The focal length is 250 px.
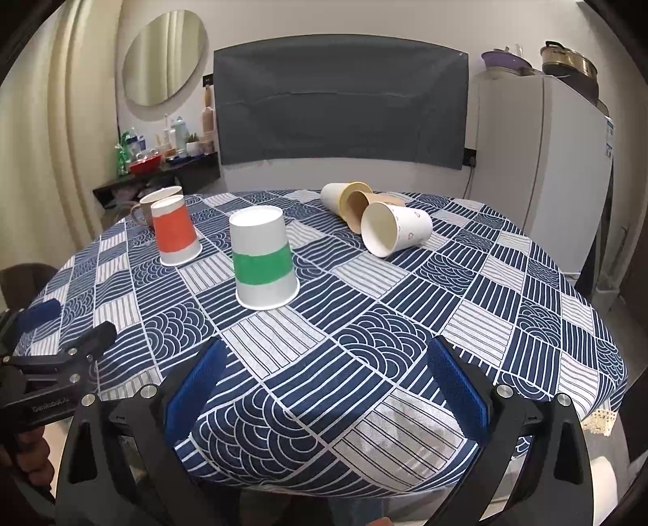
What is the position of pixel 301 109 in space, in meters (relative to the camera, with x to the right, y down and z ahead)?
(-0.091, -0.691, 0.912)

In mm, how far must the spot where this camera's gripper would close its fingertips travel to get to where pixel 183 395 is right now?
79

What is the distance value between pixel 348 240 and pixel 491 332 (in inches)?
9.56

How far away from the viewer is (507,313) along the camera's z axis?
23.4 centimetres

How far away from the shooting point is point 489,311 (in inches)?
9.47

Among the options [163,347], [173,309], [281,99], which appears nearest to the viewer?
[163,347]

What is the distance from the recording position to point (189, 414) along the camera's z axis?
2.71 inches

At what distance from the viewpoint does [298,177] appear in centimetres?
108.9

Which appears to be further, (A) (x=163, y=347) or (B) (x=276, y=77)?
(B) (x=276, y=77)

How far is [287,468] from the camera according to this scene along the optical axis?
0.12 metres

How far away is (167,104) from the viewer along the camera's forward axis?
87.8 centimetres

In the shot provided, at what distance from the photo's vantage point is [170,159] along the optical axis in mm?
934

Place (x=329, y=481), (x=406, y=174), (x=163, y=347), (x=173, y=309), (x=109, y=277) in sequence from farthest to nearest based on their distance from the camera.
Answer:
(x=406, y=174) > (x=109, y=277) > (x=173, y=309) > (x=163, y=347) > (x=329, y=481)

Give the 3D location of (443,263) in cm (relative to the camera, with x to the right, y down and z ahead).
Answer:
(17.2, -0.9, 32.6)

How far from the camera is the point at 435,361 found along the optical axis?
0.10 meters

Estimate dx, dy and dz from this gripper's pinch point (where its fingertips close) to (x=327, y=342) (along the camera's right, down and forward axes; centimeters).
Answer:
(0.3, 2.9, 8.6)

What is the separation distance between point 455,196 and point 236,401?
1239 mm

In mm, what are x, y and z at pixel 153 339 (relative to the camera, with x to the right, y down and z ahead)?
(-176, 73, 208)

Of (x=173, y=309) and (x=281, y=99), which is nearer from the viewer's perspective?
(x=173, y=309)

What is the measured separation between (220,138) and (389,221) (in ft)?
3.48

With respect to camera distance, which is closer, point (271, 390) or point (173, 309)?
point (271, 390)

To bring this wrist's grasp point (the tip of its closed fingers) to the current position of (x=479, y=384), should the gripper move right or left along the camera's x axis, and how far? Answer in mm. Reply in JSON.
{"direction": "right", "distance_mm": 54}

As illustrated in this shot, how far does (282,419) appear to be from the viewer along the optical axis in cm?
15.3

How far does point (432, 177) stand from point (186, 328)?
1.15m

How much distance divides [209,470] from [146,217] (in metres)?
0.48

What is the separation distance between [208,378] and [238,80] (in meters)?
1.22

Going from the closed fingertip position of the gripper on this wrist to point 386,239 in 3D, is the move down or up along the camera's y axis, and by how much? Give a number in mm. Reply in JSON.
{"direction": "up", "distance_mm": 77}
